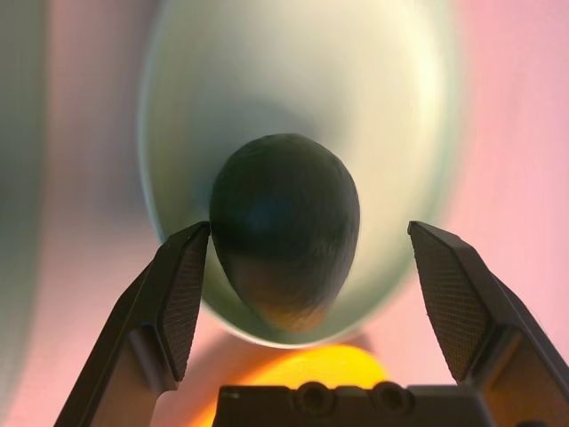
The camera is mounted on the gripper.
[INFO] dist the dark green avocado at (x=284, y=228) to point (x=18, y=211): 0.08 meters
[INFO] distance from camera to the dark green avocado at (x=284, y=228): 0.11 meters
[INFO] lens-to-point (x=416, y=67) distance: 0.19 meters
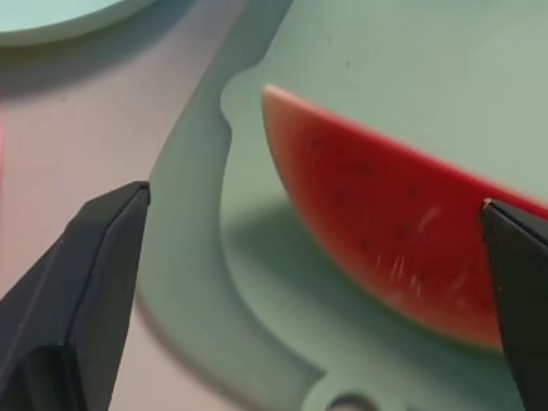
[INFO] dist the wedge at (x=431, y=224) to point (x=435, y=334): 0.06 meters
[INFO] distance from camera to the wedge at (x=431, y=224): 0.15 meters
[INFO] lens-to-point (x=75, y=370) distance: 0.08 meters
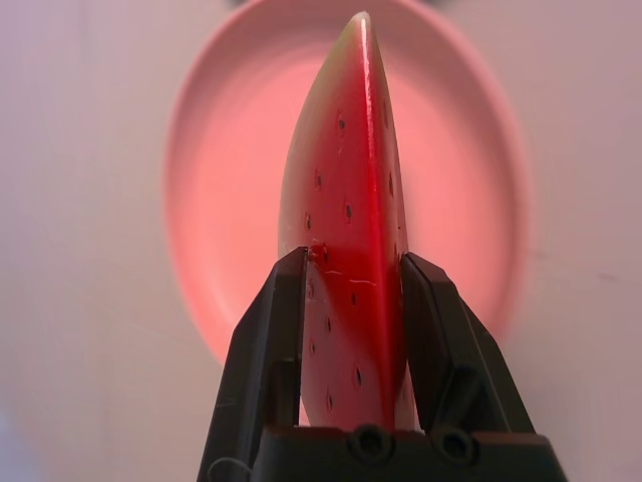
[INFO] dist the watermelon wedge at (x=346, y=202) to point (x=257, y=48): 0.13 meters
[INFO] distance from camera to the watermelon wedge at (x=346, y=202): 0.10 meters
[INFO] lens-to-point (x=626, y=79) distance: 0.12 meters
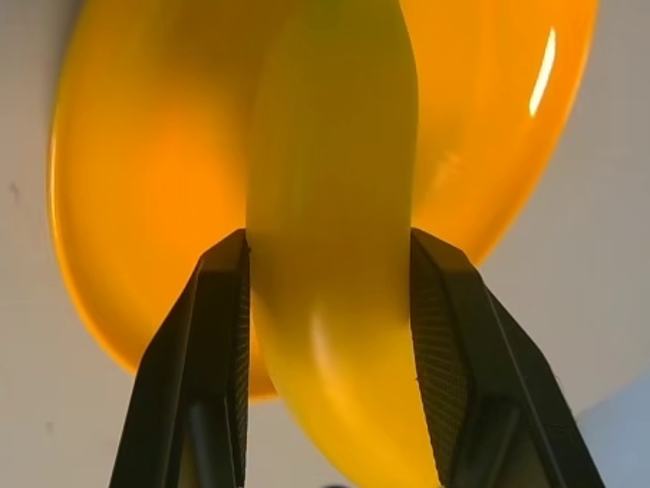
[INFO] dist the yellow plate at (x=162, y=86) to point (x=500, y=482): 0.11 meters
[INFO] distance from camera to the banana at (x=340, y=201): 0.11 meters
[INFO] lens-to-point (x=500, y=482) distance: 0.09 meters
